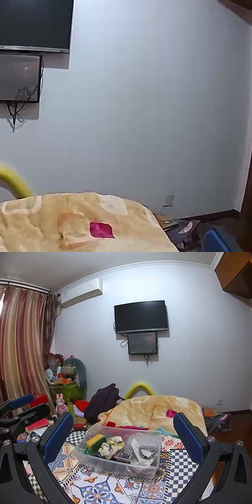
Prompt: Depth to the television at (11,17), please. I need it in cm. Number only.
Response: 138

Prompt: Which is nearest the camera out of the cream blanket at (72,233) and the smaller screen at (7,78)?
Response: cream blanket

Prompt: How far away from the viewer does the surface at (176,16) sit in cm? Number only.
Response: 194

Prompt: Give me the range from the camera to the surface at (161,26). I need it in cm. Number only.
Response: 189

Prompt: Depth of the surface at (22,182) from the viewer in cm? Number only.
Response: 156

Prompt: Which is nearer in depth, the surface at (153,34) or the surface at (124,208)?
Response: surface at (124,208)

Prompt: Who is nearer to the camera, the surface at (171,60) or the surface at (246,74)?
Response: surface at (171,60)

